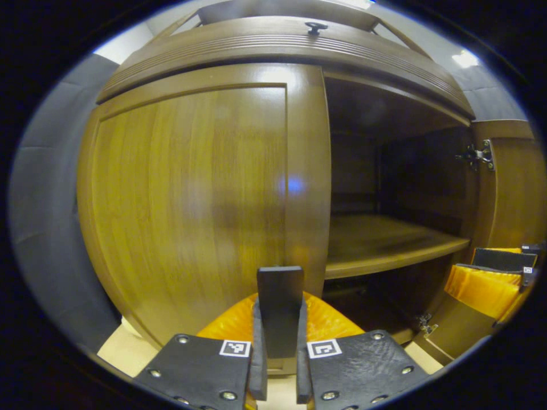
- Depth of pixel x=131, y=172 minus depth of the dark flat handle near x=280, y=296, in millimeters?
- 31 millimetres
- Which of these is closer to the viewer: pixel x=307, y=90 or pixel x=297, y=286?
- pixel x=297, y=286
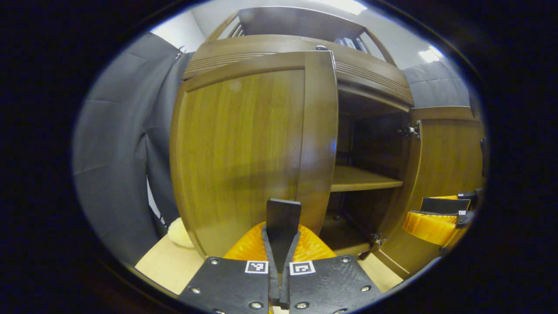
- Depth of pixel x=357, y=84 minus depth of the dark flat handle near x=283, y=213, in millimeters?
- 105 millimetres
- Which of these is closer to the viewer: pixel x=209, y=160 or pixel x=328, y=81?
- pixel x=328, y=81
